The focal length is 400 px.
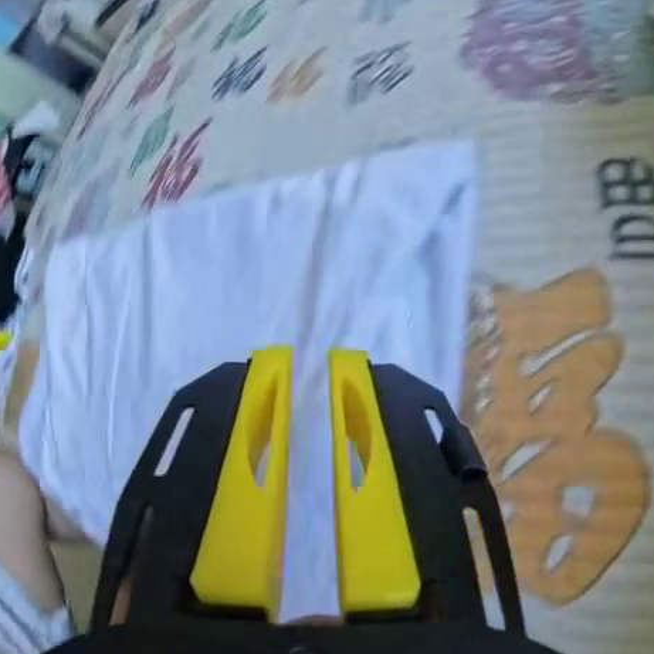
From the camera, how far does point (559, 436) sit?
0.17m

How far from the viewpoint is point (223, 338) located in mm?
305

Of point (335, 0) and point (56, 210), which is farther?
point (56, 210)

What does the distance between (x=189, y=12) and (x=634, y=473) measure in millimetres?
1003

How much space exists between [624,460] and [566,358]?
0.06m

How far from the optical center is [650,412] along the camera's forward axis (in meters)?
0.15

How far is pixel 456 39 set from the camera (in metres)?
0.27

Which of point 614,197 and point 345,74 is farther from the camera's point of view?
point 345,74

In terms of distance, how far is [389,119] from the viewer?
0.28 m

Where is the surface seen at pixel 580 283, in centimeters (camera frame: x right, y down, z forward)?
(13.3, -2.5, 18.7)

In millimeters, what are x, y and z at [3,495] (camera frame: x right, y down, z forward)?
(-504, 252, 461)

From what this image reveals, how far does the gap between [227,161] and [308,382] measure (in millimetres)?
254

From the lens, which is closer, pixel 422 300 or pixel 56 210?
pixel 422 300

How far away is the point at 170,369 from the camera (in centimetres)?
33.0

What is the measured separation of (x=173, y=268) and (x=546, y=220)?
0.32 metres

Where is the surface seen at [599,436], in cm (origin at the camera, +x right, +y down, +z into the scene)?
(13.1, 5.0, 16.2)

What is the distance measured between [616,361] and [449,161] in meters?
0.16

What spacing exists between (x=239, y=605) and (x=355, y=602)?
1.9 cm

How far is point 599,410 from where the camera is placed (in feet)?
0.54

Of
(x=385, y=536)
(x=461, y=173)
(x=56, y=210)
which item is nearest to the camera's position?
(x=385, y=536)

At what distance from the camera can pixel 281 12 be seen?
43.2 cm

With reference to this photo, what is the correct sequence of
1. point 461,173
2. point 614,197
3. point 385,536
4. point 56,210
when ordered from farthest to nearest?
point 56,210 > point 461,173 > point 614,197 > point 385,536

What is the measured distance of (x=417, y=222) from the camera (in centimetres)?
24.7
